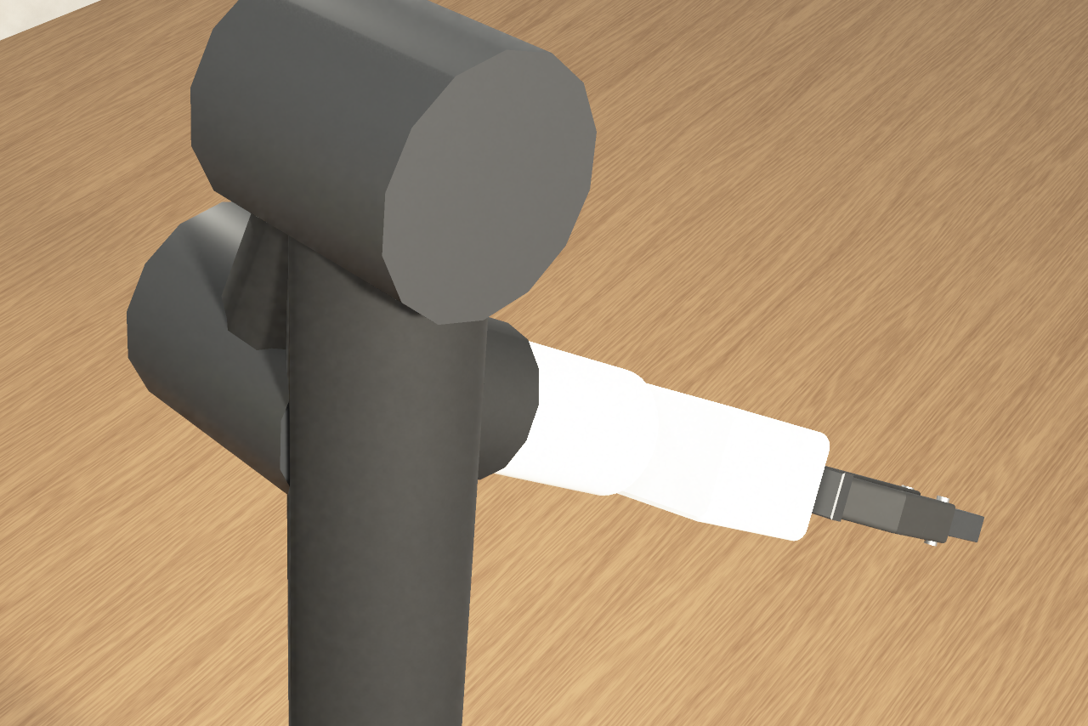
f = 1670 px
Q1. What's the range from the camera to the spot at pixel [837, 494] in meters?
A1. Looks like 0.539 m.

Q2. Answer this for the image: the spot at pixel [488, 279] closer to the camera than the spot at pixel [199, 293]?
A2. Yes.

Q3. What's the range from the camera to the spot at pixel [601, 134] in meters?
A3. Roughly 2.851 m.

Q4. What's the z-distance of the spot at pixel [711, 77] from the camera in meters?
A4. Close to 2.985 m.

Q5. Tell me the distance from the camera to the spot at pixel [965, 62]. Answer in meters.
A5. Estimated at 2.973 m.

